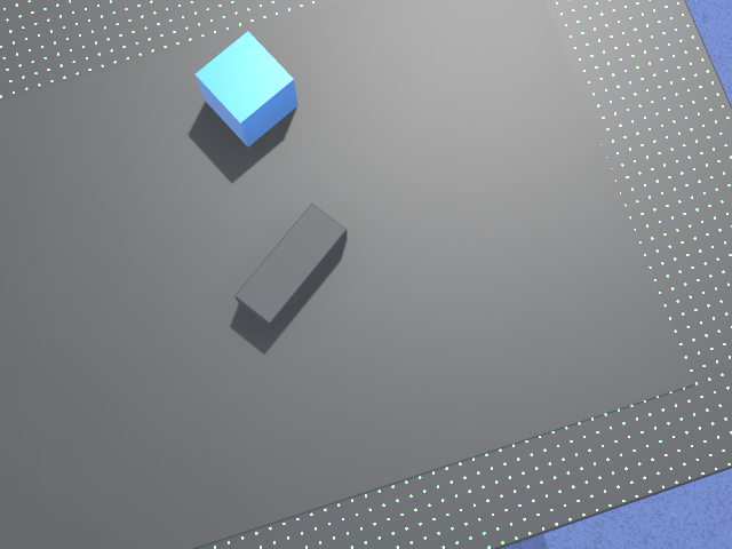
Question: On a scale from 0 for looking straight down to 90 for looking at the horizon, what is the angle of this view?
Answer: 13 deg

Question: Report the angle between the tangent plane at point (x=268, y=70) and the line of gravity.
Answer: 90 deg

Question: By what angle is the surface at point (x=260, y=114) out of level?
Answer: 89 deg

